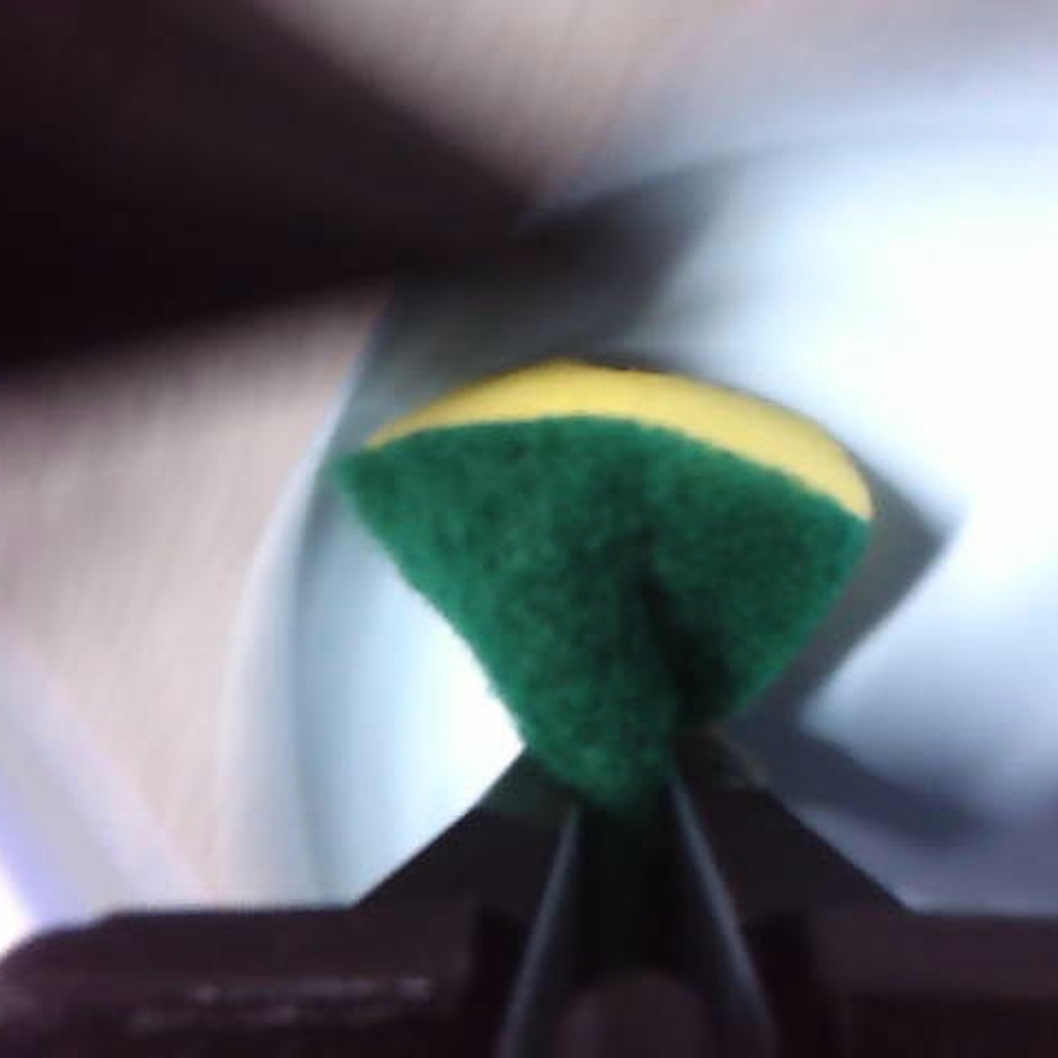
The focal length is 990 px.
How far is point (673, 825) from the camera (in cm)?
10.2
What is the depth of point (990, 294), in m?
0.14
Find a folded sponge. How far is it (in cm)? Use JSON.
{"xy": [618, 574], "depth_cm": 10.9}
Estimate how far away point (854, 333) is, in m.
0.15
